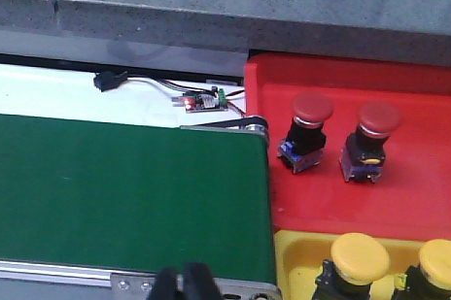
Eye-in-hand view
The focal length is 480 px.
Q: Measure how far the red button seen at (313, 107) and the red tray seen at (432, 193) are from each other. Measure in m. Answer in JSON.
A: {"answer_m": 0.147}
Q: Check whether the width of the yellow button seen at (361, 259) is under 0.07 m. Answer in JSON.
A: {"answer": true}
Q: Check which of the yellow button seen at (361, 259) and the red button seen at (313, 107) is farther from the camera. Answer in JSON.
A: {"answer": "red button"}
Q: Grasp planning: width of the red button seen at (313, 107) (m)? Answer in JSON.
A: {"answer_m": 0.035}
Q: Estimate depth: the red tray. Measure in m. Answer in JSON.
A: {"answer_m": 0.458}
